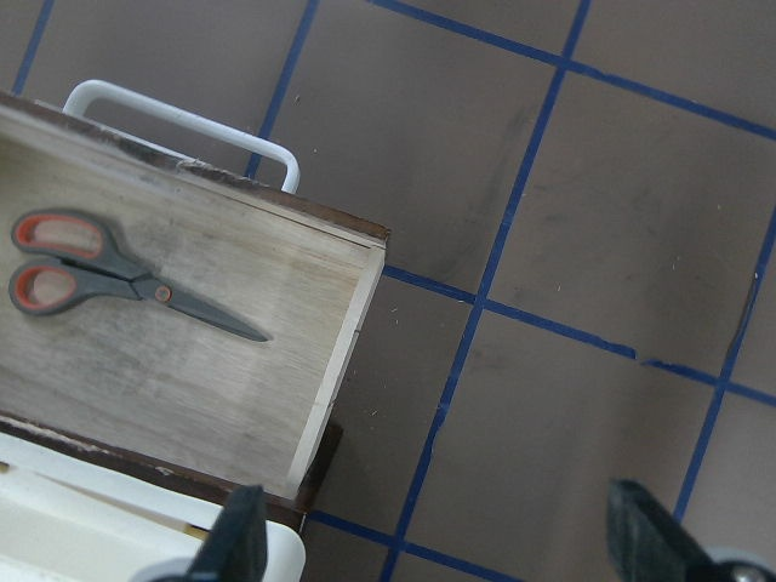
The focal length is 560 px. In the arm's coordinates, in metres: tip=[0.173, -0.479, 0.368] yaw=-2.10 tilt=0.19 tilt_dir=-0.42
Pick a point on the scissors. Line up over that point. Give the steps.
Scissors: at (87, 267)
Going straight down, the gripper lands at: (417, 387)
Offset right in the image: about -0.237 m
Offset up in the image: about 0.102 m
Image right, in the arm's axes = (cos(yaw), sin(yaw)) = (cos(-2.10), sin(-2.10)) = (-0.505, -0.863)
Image up, in the arm's axes = (-sin(yaw), cos(yaw)) = (0.863, -0.505)
Move = offset right * image right + offset up * image up = -0.237 * (-0.505, -0.863) + 0.102 * (0.863, -0.505) = (0.208, 0.153) m
Target = tip + move = (0.173, -0.479) + (0.208, 0.153) = (0.381, -0.326) m
Length of the move = sqrt(0.208^2 + 0.153^2) = 0.258 m
Already lined up (within 0.02 m)? 0.258 >= 0.02, so no
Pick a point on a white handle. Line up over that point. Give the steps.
White handle: at (92, 90)
Going straight down, the gripper lands at: (417, 387)
Offset right in the image: about -0.218 m
Offset up in the image: about 0.221 m
Image right, in the arm's axes = (cos(yaw), sin(yaw)) = (cos(-2.10), sin(-2.10)) = (-0.505, -0.863)
Image up, in the arm's axes = (-sin(yaw), cos(yaw)) = (0.863, -0.505)
Move = offset right * image right + offset up * image up = -0.218 * (-0.505, -0.863) + 0.221 * (0.863, -0.505) = (0.301, 0.077) m
Target = tip + move = (0.173, -0.479) + (0.301, 0.077) = (0.474, -0.402) m
Length of the move = sqrt(0.301^2 + 0.077^2) = 0.311 m
Already lined up (within 0.02 m)? 0.311 >= 0.02, so no
